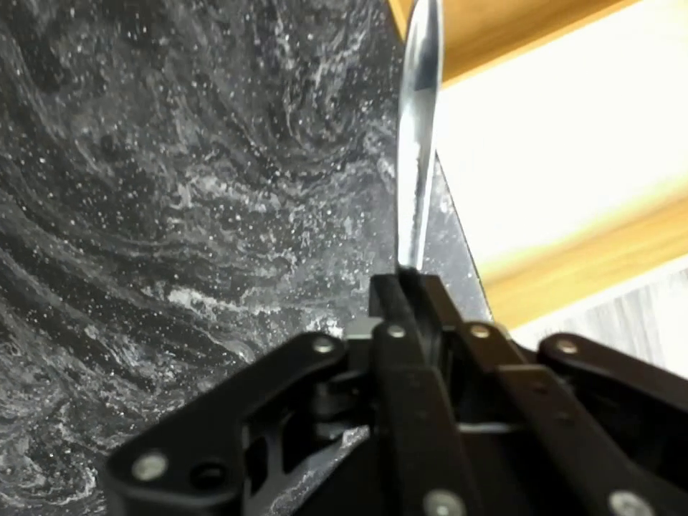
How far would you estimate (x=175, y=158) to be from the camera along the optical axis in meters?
0.286

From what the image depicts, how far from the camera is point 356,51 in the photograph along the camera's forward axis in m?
0.282

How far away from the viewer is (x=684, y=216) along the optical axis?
0.501 metres

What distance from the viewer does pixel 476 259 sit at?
1.676ft

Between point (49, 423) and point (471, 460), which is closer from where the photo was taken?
point (471, 460)

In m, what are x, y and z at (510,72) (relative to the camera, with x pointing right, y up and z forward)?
(0.141, 0.158, 0.456)

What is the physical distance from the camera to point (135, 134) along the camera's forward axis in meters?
0.279

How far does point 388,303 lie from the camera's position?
0.490 feet

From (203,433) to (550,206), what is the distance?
47.3 centimetres

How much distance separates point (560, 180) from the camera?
495 mm

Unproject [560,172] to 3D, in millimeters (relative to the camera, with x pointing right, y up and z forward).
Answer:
(197, 78, 493)

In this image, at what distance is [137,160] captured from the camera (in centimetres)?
28.4

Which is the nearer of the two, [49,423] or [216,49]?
[216,49]

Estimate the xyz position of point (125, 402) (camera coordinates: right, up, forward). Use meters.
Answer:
(-0.140, -0.093, 0.330)

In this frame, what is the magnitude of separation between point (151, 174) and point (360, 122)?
0.394 feet

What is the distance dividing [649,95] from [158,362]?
1.523 feet

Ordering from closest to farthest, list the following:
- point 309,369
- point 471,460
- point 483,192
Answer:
point 471,460, point 309,369, point 483,192

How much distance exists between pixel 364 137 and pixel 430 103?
0.488 ft

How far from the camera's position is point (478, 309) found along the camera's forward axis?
0.347 m

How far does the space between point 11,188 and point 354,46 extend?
0.202m

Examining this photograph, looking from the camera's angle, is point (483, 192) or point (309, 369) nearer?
point (309, 369)

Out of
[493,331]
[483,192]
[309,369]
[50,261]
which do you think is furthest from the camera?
[483,192]

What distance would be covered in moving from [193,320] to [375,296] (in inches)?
7.49
